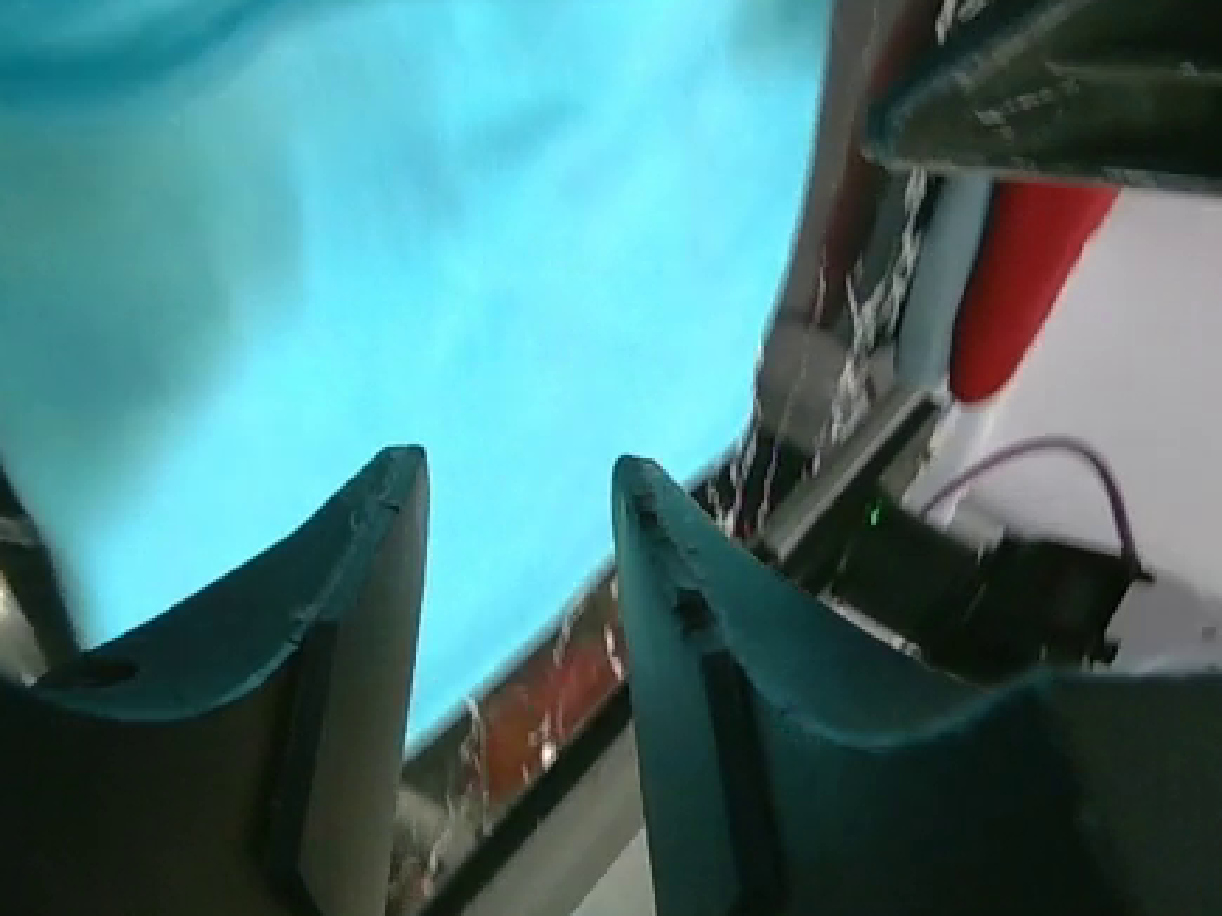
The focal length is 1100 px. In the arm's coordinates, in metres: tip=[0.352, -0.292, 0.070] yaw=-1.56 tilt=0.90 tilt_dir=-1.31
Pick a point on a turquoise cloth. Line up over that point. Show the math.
Turquoise cloth: at (338, 15)
Where the gripper would land: (290, 336)
Offset right in the image: about 0.016 m
Offset up in the image: about 0.049 m
Image right, in the arm's axes = (cos(yaw), sin(yaw)) = (cos(-1.56), sin(-1.56)) = (0.011, -1.000)
Image up, in the arm's axes = (-sin(yaw), cos(yaw)) = (1.000, 0.011)
Move = offset right * image right + offset up * image up = 0.016 * (0.011, -1.000) + 0.049 * (1.000, 0.011) = (0.049, -0.015) m
Goal = tip + move = (0.352, -0.292) + (0.049, -0.015) = (0.401, -0.307) m
Length of the move = sqrt(0.049^2 + (-0.015)^2) = 0.051 m
Lined up before moving (within 0.02 m)? 0.051 >= 0.02, so no
